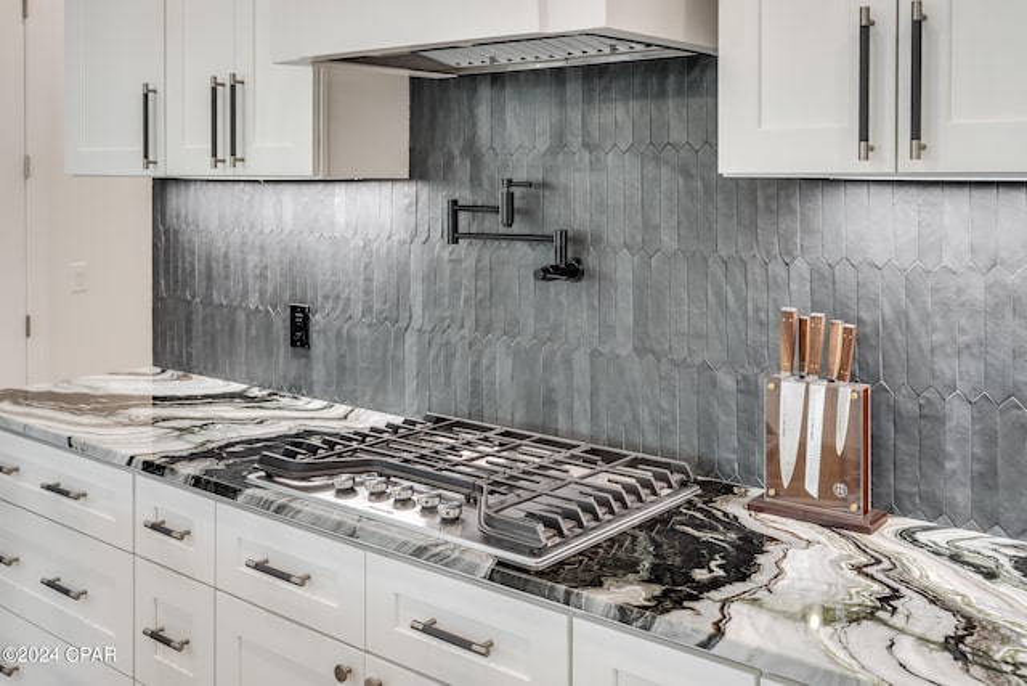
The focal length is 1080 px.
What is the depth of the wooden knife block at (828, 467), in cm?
192.9
